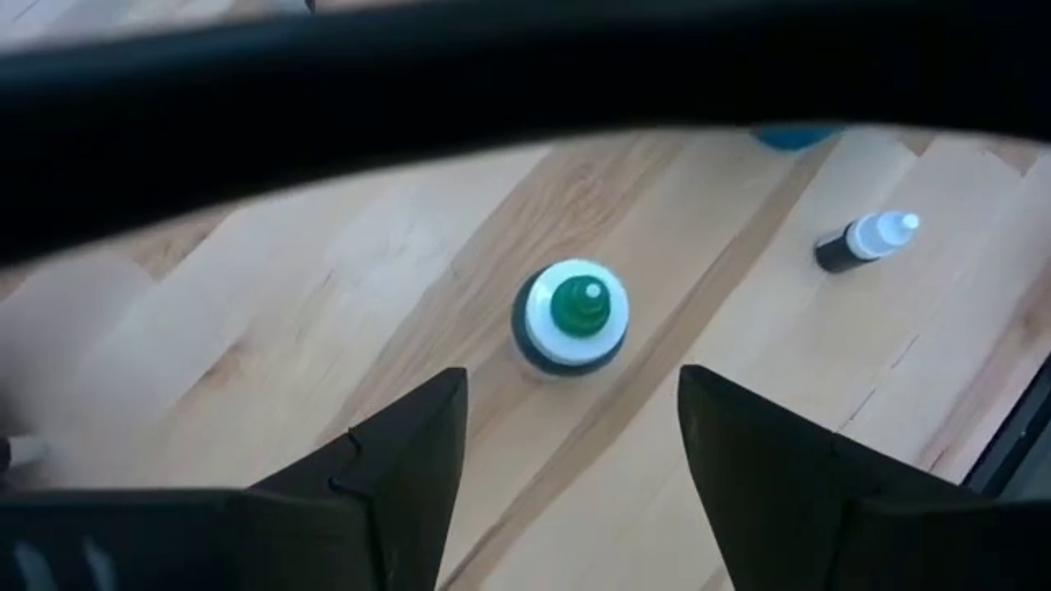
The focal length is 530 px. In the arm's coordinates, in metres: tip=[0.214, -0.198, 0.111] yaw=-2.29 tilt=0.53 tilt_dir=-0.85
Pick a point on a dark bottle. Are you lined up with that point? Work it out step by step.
Dark bottle: at (866, 240)
Where the gripper would land: (532, 394)
Offset right in the picture ≈ 0.131 m
Offset up in the picture ≈ 0.060 m
Picture right, in the arm's axes = (cos(yaw), sin(yaw)) = (cos(-2.29), sin(-2.29)) = (-0.659, -0.752)
Picture up, in the arm's axes = (-sin(yaw), cos(yaw)) = (0.752, -0.659)
Move = offset right * picture right + offset up * picture up = 0.131 * (-0.659, -0.752) + 0.060 * (0.752, -0.659) = (-0.041, -0.138) m
Goal = tip + move = (0.214, -0.198) + (-0.041, -0.138) = (0.173, -0.336) m
Length of the move = sqrt((-0.041)^2 + (-0.138)^2) = 0.144 m
Lined up (within 0.02 m)? 0.144 >= 0.02, so no
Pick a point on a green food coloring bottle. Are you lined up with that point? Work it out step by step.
Green food coloring bottle: at (573, 317)
Where the gripper would land: (532, 394)
Offset right in the picture ≈ 0.003 m
Offset up in the picture ≈ 0.019 m
Picture right, in the arm's axes = (cos(yaw), sin(yaw)) = (cos(-2.29), sin(-2.29)) = (-0.659, -0.752)
Picture up, in the arm's axes = (-sin(yaw), cos(yaw)) = (0.752, -0.659)
Move = offset right * picture right + offset up * picture up = 0.003 * (-0.659, -0.752) + 0.019 * (0.752, -0.659) = (0.012, -0.015) m
Goal = tip + move = (0.214, -0.198) + (0.012, -0.015) = (0.226, -0.213) m
Length of the move = sqrt(0.012^2 + (-0.015)^2) = 0.019 m
Lined up (within 0.02 m)? 0.019 < 0.02, so yes
